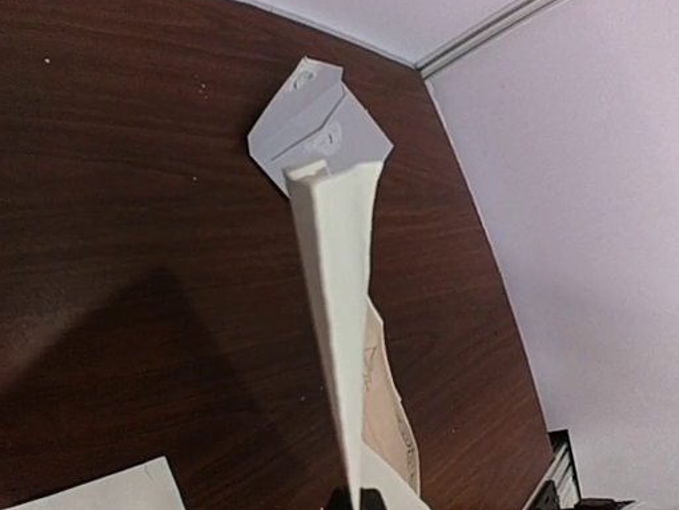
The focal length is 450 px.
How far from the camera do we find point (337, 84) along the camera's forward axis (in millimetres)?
532

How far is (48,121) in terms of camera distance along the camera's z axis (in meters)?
0.261

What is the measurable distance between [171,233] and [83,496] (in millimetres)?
186

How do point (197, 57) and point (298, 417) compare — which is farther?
point (197, 57)

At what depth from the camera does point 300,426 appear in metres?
0.325

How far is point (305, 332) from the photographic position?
1.193 feet

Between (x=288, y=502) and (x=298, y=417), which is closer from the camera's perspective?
(x=288, y=502)

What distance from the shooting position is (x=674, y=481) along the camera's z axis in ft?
1.765

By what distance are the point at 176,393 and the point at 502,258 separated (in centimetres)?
61.5

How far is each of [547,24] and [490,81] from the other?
0.148 meters

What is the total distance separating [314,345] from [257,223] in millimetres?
112

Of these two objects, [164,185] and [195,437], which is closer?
[195,437]

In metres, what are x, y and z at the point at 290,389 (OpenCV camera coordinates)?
(-0.038, 0.103, 0.334)

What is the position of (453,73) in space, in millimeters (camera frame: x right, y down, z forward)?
(208, -336, 766)

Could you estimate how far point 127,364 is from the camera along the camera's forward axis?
252mm

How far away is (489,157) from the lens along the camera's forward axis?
29.11 inches

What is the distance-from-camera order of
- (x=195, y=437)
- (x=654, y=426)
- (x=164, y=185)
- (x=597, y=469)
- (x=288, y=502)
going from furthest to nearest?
1. (x=597, y=469)
2. (x=654, y=426)
3. (x=164, y=185)
4. (x=288, y=502)
5. (x=195, y=437)

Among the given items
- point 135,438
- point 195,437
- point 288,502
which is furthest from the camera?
point 288,502

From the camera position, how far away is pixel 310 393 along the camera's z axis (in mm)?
345

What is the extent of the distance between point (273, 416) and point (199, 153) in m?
0.214

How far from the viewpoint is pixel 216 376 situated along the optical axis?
294 mm

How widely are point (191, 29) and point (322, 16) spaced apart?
0.794ft

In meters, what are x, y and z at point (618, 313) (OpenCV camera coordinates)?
(0.441, 0.089, 0.611)
